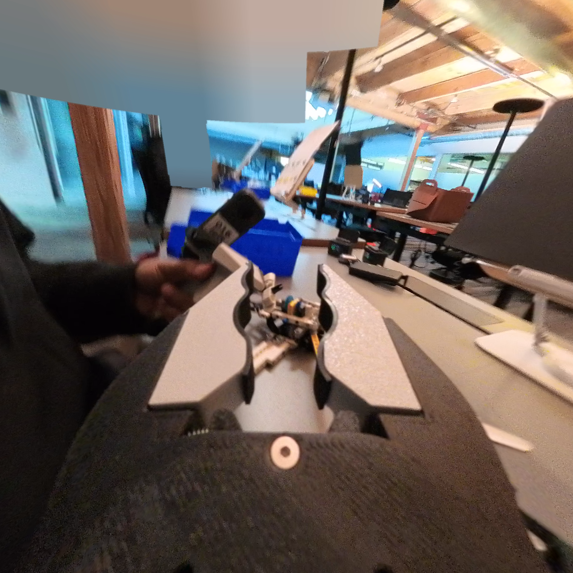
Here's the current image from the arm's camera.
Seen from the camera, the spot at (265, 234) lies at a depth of 523 millimetres.
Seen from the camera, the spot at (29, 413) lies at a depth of 170 millimetres.
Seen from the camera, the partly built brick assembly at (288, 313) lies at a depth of 343 millimetres.
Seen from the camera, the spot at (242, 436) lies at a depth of 52 millimetres.
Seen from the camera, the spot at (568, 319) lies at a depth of 2497 millimetres.
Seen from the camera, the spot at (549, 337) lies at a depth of 480 millimetres.
